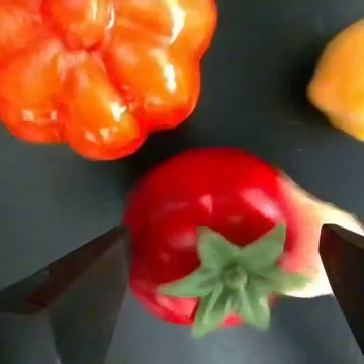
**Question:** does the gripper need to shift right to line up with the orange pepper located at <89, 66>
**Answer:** no

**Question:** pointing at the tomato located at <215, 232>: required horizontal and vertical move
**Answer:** Move 0.6 cm left and 0.6 cm up.

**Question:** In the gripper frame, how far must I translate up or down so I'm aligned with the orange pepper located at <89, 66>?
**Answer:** Just 5.4 cm up.

